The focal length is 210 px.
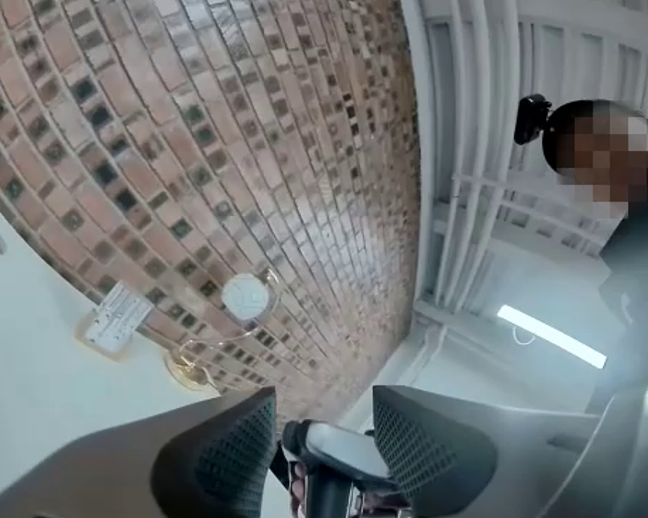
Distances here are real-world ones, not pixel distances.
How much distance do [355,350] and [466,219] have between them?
1375 mm

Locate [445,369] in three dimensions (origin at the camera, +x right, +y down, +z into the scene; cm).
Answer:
(162.1, 144.3, 237.5)

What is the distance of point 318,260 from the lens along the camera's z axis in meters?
0.915

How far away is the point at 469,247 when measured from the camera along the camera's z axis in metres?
1.661

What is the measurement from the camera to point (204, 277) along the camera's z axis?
57.8 centimetres

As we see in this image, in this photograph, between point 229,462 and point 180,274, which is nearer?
point 229,462

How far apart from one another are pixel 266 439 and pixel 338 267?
3.148ft

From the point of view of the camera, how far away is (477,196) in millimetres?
1261

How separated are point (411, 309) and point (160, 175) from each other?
2758 millimetres

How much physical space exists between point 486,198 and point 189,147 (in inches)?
67.89

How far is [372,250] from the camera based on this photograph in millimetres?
1227

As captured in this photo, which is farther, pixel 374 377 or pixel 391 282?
pixel 374 377

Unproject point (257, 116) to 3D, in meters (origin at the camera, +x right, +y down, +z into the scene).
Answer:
(-0.180, -0.392, 0.519)

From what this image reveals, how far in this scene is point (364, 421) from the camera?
2346mm

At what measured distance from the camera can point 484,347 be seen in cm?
202.0

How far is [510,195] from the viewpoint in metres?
1.404

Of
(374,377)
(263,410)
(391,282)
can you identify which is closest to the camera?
(263,410)

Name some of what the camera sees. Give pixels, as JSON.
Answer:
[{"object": "card stand", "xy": [116, 316]}]
